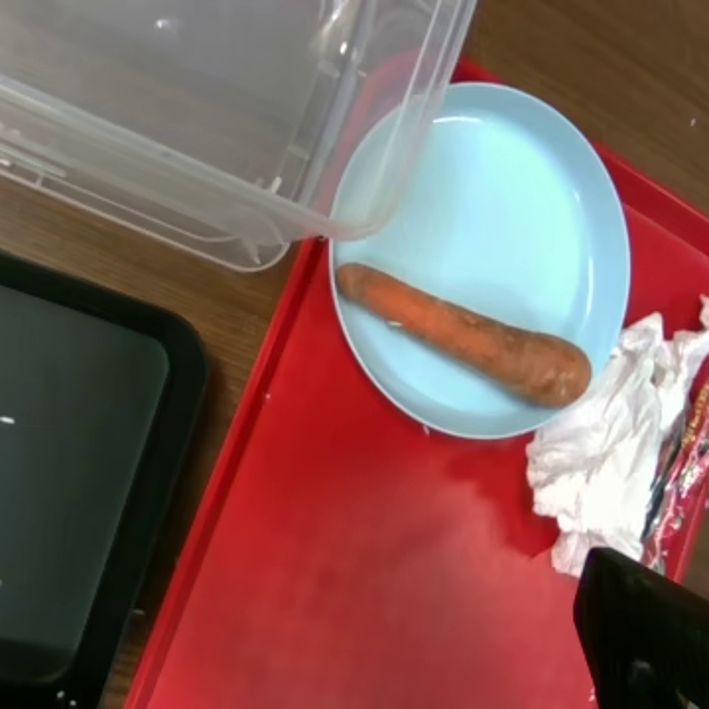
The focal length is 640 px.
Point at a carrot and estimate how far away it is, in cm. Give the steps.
Pixel: (536, 365)
Endpoints: (341, 268), (584, 389)
Span in the image = √((584 - 341)² + (389 - 268)²) = 271 px
Actual span ≈ 14.0 cm
Distance from the camera = focal length × actual span / span in the image = 640 × 14.0 / 271 = 33.1 cm
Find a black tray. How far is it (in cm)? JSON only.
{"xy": [6, 335], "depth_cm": 27.9}
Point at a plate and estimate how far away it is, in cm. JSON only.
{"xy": [501, 237], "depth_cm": 35.3}
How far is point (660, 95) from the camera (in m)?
0.40
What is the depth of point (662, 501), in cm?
35.4
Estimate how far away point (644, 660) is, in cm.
7.9
